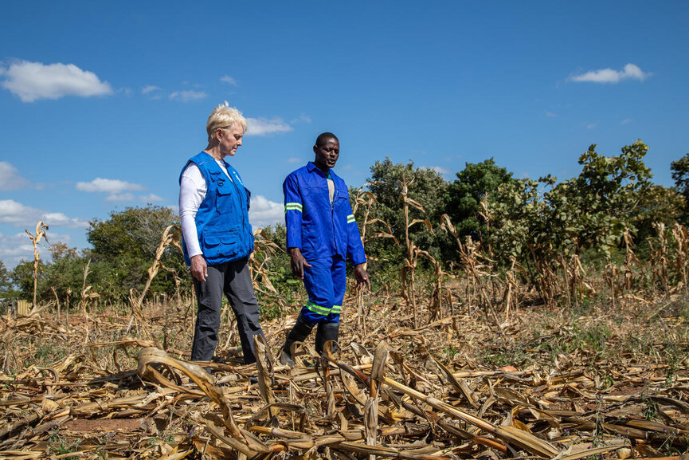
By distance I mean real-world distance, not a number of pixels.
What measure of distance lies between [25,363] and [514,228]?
20.3 feet

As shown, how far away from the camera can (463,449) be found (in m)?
1.82

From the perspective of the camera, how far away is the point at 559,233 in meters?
7.01

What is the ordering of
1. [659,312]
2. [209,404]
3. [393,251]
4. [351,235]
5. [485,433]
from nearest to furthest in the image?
[485,433], [209,404], [351,235], [659,312], [393,251]

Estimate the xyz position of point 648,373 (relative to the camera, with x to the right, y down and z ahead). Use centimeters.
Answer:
(211, 100, 324)

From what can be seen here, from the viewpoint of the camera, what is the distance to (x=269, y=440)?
1.91 m

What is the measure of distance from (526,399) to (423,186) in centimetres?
2501

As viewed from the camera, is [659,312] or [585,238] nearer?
[659,312]

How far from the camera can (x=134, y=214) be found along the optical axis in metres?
28.2

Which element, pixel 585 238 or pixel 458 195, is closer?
pixel 585 238

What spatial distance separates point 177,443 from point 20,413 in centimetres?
107

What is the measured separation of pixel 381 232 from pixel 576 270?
10.5 feet

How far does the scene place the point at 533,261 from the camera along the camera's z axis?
25.0 ft

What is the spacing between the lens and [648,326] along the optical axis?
4574mm

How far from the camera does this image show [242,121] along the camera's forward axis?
3.30m

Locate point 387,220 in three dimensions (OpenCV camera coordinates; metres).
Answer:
(1.87, -0.42, 20.42)

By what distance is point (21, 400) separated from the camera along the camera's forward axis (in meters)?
2.65

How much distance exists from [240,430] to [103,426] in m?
1.26

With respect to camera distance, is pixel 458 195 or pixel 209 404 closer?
pixel 209 404

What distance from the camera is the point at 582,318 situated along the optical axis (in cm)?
512

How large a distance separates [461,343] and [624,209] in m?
4.98

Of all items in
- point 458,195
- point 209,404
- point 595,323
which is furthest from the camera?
point 458,195

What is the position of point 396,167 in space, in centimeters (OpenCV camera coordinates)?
(258, -310, 2342)
